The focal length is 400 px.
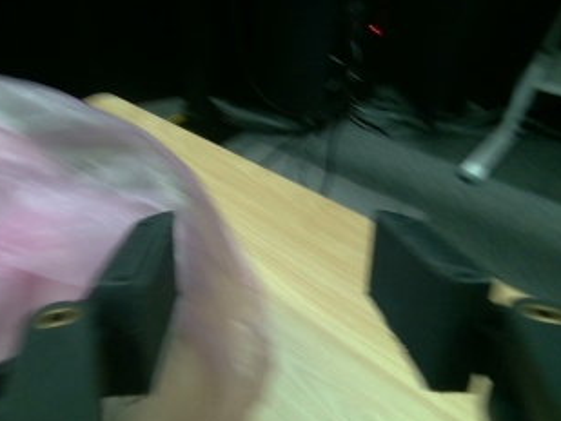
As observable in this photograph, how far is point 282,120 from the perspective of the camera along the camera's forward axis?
5.490ft

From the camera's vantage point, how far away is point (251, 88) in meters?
1.571

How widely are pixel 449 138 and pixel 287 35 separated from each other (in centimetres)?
82.9

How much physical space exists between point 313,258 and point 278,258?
0.033 metres

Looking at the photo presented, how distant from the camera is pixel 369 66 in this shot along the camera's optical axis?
1.884 meters

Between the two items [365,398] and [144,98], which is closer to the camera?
[365,398]

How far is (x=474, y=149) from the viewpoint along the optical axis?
170.4 centimetres

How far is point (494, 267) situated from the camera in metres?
1.243

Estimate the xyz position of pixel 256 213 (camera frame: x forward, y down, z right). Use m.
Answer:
(0.423, 0.003, -0.026)

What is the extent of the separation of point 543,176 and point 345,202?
780 millimetres

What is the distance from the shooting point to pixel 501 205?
57.17 inches

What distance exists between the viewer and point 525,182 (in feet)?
5.103

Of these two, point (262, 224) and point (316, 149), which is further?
point (316, 149)

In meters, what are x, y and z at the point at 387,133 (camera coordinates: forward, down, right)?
(1.778, -0.337, 0.461)

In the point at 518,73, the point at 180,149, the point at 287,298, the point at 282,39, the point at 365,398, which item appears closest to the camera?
the point at 365,398

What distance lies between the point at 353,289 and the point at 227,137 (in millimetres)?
1424

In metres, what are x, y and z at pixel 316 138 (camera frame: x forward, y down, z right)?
(1.725, -0.308, 0.151)

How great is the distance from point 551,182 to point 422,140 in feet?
1.574

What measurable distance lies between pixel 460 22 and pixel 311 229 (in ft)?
4.210

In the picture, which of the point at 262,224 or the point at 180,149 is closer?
the point at 262,224

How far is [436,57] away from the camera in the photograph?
1.523 metres

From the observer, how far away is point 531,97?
1.604 meters

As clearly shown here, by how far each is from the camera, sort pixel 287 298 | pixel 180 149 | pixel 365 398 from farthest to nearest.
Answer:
pixel 180 149
pixel 287 298
pixel 365 398
